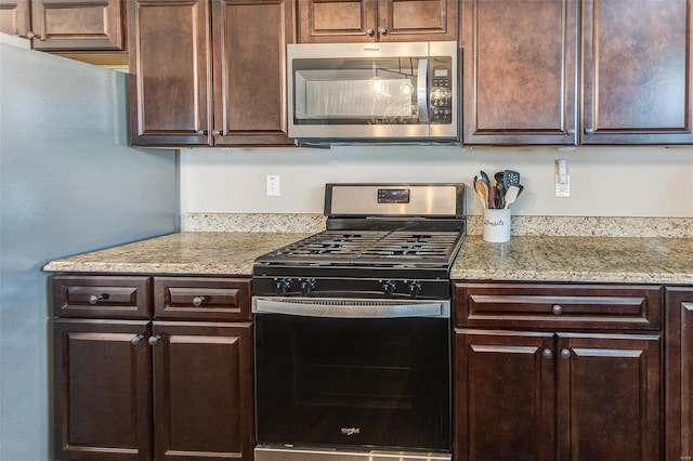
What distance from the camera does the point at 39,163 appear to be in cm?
195

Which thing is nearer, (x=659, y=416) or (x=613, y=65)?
(x=659, y=416)

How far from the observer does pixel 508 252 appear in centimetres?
217

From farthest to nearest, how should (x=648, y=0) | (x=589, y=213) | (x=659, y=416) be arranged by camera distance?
(x=589, y=213), (x=648, y=0), (x=659, y=416)

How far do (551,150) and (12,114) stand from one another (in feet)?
6.75

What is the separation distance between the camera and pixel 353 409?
75.1 inches

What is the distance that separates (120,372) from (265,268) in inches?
24.7

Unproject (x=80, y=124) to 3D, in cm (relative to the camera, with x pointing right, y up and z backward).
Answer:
(-97, 39, -214)

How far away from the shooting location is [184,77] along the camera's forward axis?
7.74ft

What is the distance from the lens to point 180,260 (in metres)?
2.03

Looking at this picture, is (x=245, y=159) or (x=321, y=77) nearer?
(x=321, y=77)

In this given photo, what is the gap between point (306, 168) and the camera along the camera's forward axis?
2701 mm

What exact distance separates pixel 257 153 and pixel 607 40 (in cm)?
153

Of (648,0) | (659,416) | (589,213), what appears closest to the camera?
(659,416)

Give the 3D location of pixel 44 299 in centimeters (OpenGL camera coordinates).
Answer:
(-103, -24, -200)

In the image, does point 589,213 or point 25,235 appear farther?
point 589,213

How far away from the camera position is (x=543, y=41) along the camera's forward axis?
218 cm

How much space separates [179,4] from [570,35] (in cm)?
151

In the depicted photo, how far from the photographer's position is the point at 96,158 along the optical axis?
2230 mm

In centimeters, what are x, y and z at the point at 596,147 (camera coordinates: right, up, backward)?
(99, 33, -232)

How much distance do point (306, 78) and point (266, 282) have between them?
2.68 feet

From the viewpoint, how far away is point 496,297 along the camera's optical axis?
184cm

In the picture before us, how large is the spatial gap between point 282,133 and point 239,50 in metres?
0.37
